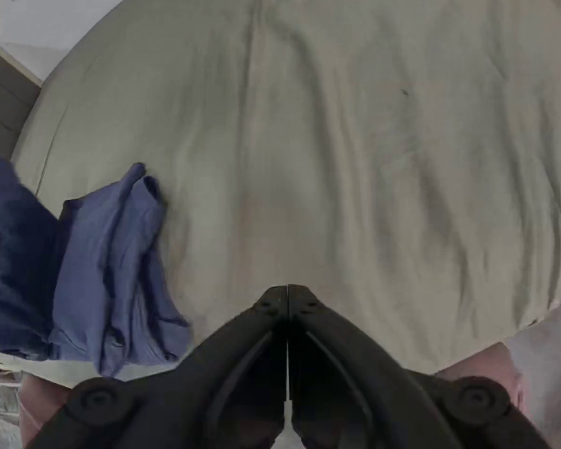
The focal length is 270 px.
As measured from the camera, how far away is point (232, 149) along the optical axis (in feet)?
0.704

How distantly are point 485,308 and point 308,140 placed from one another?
0.163 m

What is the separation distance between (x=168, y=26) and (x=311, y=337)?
0.502 metres

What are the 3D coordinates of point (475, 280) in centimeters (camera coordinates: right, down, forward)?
(11.0, 3.7, 12.9)

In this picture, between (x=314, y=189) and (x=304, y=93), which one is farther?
(x=304, y=93)

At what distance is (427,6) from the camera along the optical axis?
0.592 feet

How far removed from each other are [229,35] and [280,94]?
14.4 cm

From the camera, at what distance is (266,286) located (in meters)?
0.176

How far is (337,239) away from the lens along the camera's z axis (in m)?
0.166

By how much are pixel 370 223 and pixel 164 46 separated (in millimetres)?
393

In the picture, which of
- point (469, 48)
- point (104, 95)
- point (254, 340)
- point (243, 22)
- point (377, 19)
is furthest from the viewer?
point (104, 95)

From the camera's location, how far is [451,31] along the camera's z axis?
16.6 cm

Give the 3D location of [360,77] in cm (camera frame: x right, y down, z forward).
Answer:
(6.4, -11.6, 18.8)

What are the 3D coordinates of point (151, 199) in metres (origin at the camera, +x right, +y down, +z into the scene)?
(-0.114, -0.019, 0.222)

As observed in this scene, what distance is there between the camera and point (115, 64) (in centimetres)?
39.5

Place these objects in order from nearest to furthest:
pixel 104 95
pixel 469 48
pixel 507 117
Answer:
pixel 507 117
pixel 469 48
pixel 104 95

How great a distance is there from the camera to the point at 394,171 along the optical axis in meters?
0.162

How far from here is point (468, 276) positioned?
0.131 metres

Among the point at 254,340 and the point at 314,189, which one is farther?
the point at 314,189

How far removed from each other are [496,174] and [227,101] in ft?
0.755

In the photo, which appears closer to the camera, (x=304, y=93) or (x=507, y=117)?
(x=507, y=117)

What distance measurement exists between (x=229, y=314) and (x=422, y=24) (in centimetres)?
29.4

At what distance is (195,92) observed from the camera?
0.257m
